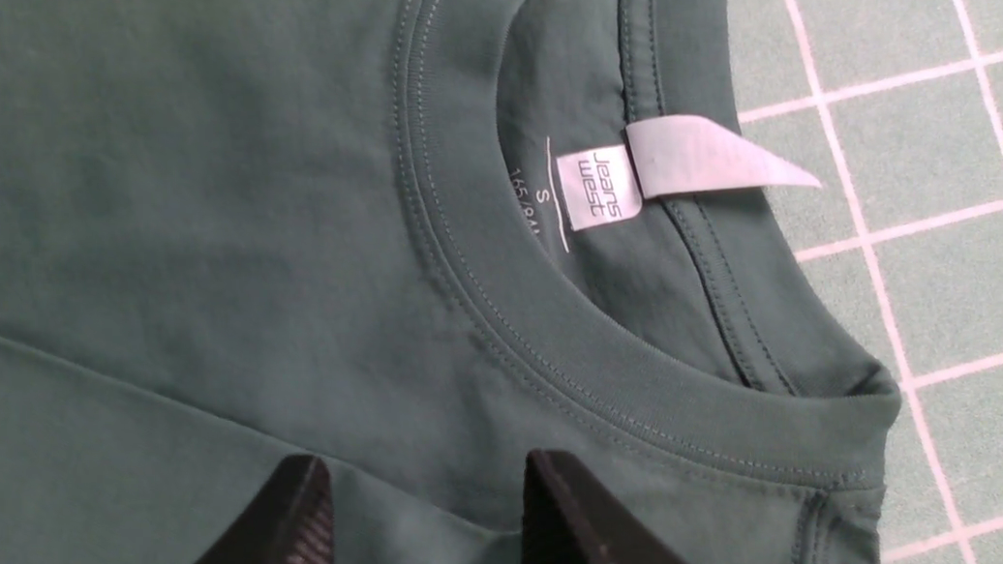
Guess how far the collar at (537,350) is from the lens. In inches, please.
8.9 inches

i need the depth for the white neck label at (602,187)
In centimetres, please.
23.3 centimetres

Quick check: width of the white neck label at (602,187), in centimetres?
2.0 centimetres

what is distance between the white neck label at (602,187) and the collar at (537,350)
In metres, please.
0.047 metres

